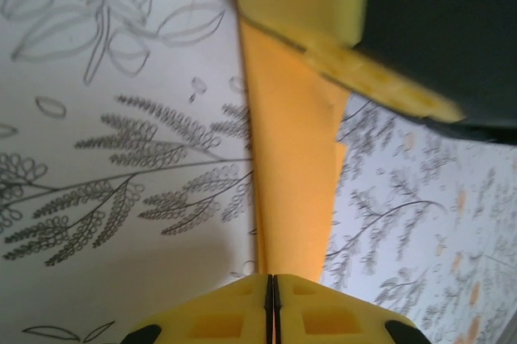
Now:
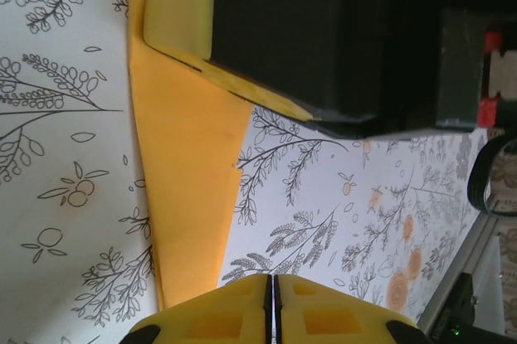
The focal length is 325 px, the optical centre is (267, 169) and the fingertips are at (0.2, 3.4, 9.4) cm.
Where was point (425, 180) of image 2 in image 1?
[495, 249]
